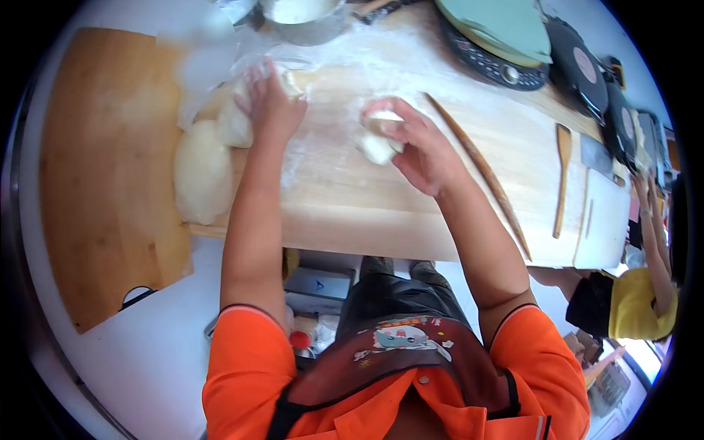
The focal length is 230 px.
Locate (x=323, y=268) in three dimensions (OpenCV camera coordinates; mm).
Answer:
(-109, 219, 1298)

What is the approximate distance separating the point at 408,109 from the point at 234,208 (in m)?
0.271

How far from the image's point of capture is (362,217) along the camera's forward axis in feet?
1.440

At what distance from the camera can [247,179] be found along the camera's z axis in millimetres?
304

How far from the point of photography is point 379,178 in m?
0.414

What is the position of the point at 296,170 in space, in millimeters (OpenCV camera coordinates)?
(-89, -117, 421)

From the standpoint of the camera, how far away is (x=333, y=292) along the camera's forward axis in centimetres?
121.7

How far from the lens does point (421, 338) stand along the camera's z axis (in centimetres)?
27.0

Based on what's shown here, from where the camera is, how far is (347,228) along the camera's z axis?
0.443 metres

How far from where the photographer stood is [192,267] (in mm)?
497

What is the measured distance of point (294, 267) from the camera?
1.070 meters

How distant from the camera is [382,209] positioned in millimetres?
435

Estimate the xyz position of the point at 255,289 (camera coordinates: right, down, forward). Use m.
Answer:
(-0.118, 0.080, 0.282)

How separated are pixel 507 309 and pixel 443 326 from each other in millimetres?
101
